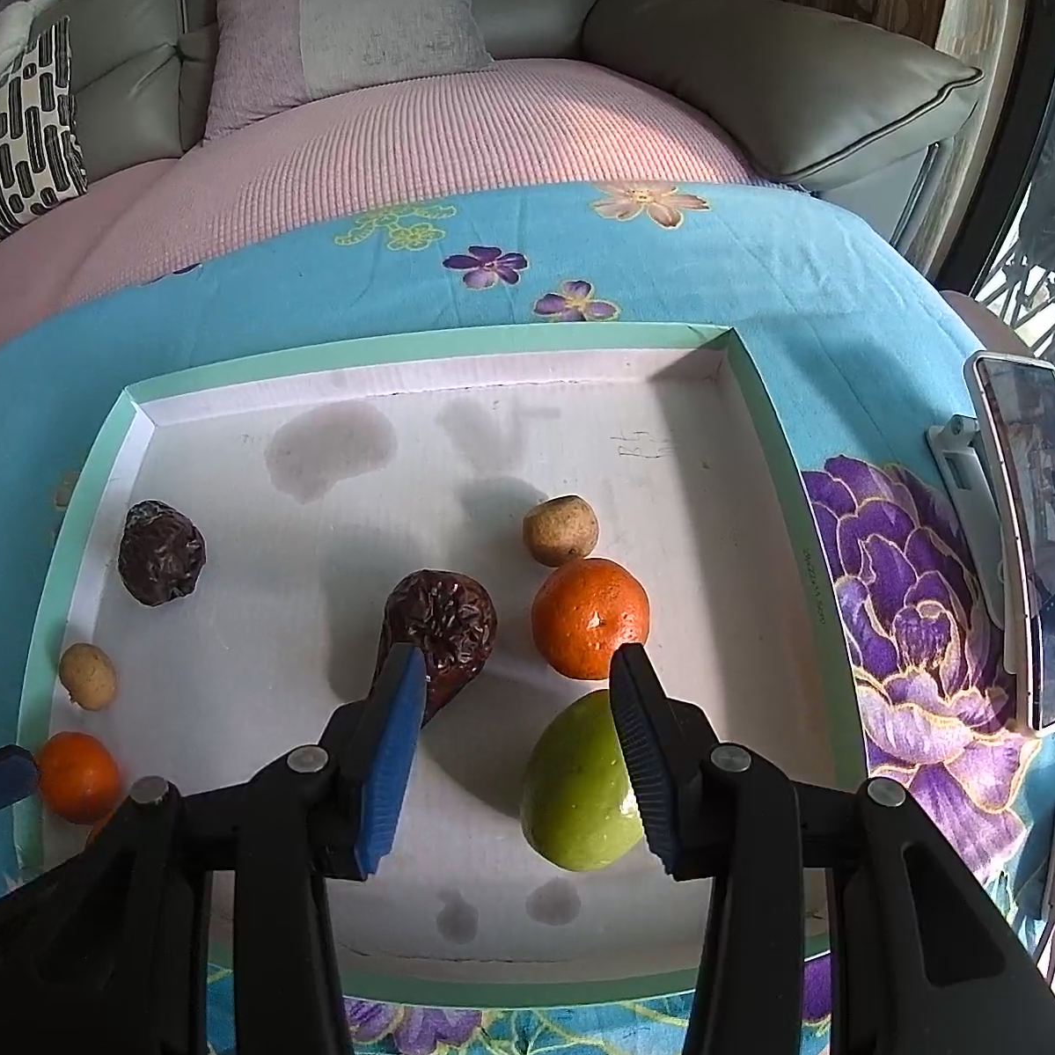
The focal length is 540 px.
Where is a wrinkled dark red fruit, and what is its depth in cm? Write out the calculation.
Location: (439, 611)
Endpoints: (390, 594), (475, 675)
Size in the image = sqrt((475 - 390)^2 + (675 - 594)^2) = 117 px
True size ≈ 3.4 cm
Distance = focal length * true size / size in the image = 540 * 3.4 / 117 = 15.7 cm
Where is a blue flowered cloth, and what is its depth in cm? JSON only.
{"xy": [855, 345], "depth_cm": 23.8}
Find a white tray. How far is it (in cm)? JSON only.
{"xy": [327, 472], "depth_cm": 21.3}
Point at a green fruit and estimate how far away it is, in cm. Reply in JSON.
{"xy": [582, 822], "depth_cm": 11.9}
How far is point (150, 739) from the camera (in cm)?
15.9
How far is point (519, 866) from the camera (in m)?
0.14
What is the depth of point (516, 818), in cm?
14.7
